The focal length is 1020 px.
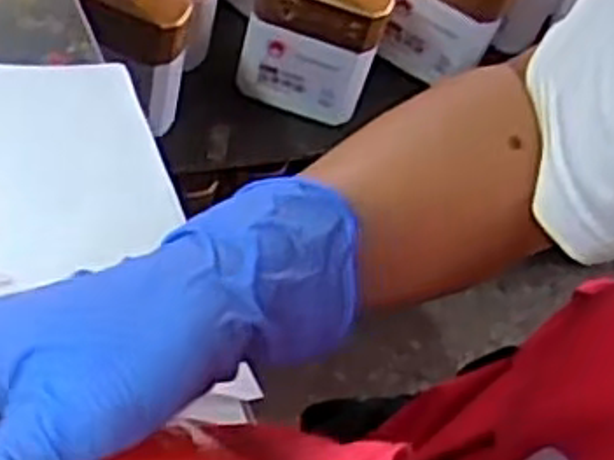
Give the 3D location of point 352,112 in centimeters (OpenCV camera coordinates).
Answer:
(3.9, -10.4, 92.9)

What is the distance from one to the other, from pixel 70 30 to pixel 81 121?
0.055m

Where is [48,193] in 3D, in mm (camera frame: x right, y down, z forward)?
(-113, -16, 437)

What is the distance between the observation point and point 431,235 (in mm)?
372

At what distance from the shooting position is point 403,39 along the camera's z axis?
0.990 meters

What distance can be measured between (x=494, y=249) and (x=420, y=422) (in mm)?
196

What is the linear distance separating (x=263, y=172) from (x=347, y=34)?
0.141 meters

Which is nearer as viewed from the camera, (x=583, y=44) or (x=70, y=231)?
(x=583, y=44)

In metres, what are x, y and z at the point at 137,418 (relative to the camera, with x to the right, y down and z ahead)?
(-0.043, 0.048, 0.256)

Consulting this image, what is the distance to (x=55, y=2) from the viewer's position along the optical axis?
1.624ft

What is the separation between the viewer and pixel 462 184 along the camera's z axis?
14.84 inches

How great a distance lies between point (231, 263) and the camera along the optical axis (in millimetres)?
287

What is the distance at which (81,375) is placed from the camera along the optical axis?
9.78 inches

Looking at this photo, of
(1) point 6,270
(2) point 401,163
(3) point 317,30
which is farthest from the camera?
(3) point 317,30

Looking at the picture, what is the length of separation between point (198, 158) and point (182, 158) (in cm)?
1.4

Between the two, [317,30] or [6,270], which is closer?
[6,270]

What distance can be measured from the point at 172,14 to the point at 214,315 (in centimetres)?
57.3

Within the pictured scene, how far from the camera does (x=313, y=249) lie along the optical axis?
1.027 ft

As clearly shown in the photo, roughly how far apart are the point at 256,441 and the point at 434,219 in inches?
4.17

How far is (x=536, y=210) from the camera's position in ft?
1.258

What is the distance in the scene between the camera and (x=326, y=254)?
0.317 meters

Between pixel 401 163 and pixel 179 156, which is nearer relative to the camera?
pixel 401 163

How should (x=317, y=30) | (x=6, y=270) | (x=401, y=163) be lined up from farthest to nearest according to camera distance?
(x=317, y=30), (x=6, y=270), (x=401, y=163)
